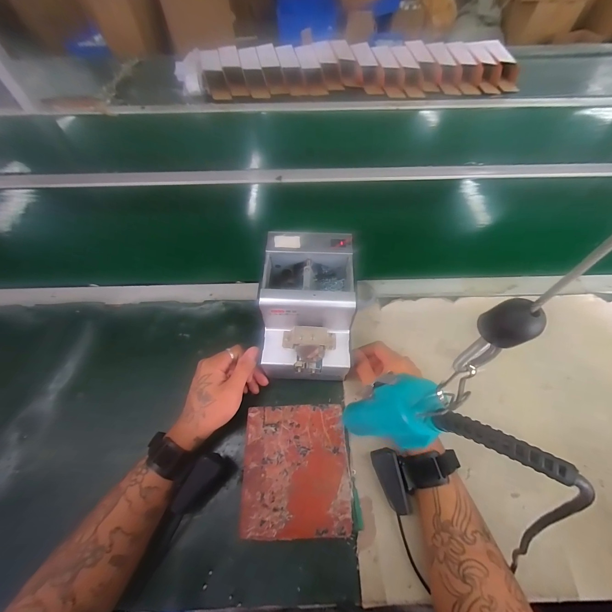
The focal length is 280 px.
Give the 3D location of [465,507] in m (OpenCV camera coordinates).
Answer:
(0.178, 0.225, 0.312)

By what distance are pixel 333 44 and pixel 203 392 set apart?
117.2 cm

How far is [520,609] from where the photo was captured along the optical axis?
26.7 centimetres

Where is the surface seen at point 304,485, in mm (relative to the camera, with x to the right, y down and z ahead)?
(-2, 219, 342)

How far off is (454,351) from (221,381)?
364 millimetres

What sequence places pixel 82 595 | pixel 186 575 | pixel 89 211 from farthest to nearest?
pixel 89 211
pixel 186 575
pixel 82 595

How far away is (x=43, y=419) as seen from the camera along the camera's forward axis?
39.8 centimetres

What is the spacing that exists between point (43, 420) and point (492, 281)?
767mm

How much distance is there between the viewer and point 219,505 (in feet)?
1.209

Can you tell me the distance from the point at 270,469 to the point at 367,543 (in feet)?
0.485

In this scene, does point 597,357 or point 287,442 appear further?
point 597,357

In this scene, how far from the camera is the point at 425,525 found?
321 millimetres

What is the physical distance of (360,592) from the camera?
0.320 m

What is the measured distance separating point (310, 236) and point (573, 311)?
0.477 metres

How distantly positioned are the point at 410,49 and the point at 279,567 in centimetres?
136.2

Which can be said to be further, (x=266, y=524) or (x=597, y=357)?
(x=597, y=357)

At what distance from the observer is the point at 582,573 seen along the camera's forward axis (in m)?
0.324

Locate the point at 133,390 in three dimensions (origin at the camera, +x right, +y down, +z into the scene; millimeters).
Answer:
(-264, 129, 428)

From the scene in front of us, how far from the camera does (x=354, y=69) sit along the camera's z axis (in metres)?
0.905

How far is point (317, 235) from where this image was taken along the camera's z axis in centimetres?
39.1

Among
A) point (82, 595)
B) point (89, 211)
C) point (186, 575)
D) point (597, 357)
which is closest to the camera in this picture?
point (82, 595)

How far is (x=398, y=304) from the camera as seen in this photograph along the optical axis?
1.655 feet
